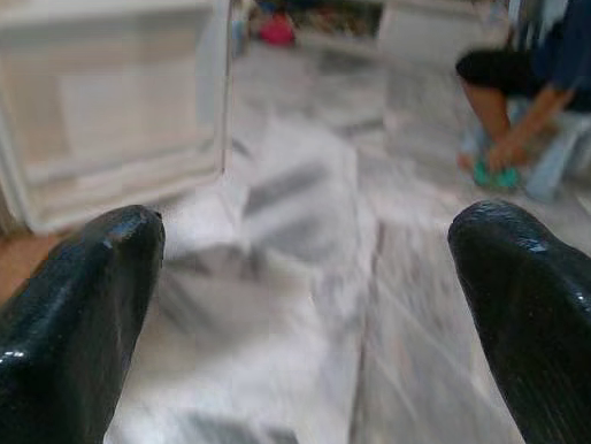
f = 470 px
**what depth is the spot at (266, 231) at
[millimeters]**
1165mm

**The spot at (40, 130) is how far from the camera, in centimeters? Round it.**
66cm

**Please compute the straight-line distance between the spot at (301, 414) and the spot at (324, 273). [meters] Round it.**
0.34m

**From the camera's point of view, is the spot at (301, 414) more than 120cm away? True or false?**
false

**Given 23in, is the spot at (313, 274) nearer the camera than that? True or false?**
false

